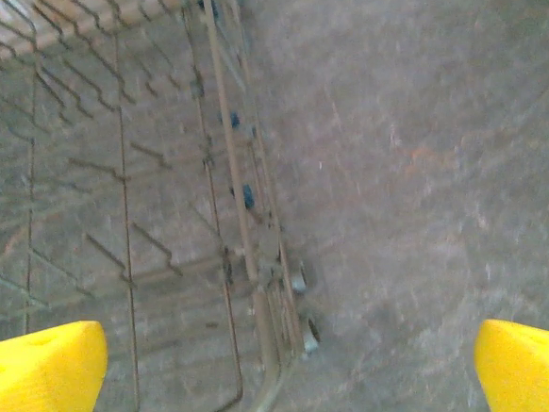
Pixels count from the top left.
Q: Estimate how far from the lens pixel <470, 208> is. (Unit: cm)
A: roughly 30.8 cm
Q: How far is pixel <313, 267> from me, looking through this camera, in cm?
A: roughly 32.8 cm
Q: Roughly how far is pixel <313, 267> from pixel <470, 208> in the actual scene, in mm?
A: roughly 144 mm
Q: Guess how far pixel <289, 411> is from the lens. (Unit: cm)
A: roughly 29.9 cm
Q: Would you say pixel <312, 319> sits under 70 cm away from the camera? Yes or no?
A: yes
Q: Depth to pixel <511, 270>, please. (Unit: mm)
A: roughly 286 mm
